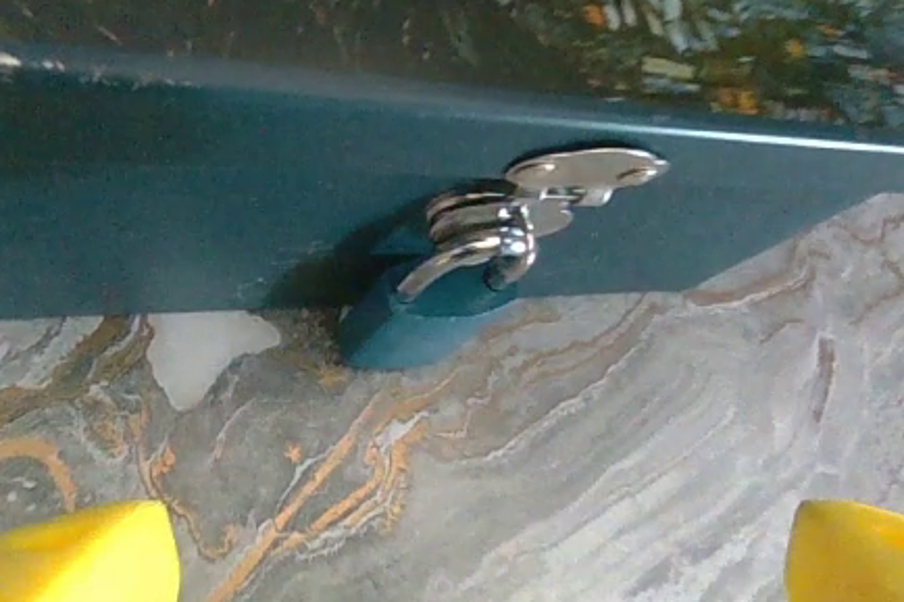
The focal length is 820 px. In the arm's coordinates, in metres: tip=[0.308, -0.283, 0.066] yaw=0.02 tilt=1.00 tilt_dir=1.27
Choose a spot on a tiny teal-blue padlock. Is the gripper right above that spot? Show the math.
Tiny teal-blue padlock: pixel (428, 307)
Going straight down, the gripper lands at: (344, 582)
Gap right in the image ≈ 0.002 m
Gap up in the image ≈ 0.038 m
Image right, in the arm's axes = (cos(yaw), sin(yaw)) = (cos(0.02), sin(0.02)) = (1.000, 0.020)
Image up, in the arm's axes = (-sin(yaw), cos(yaw)) = (-0.020, 1.000)
Move = gap right × image right + gap up × image up = 0.002 × (1.000, 0.020) + 0.038 × (-0.020, 1.000) = (0.001, 0.038) m
New position = tip + move = (0.308, -0.283) + (0.001, 0.038) = (0.309, -0.245) m
Length of the move = √(0.001² + 0.038²) = 0.038 m
Lined up (within 0.02 m)? 0.038 ≥ 0.02, so no
